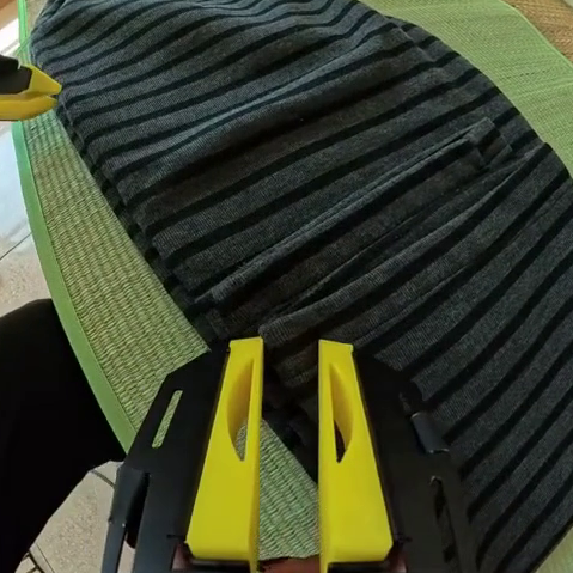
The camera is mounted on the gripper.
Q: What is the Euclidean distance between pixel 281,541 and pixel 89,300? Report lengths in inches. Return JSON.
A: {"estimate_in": 6.3}
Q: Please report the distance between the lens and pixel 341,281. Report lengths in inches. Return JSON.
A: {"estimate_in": 6.2}
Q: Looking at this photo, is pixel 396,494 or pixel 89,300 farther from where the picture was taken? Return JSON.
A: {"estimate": "pixel 89,300"}
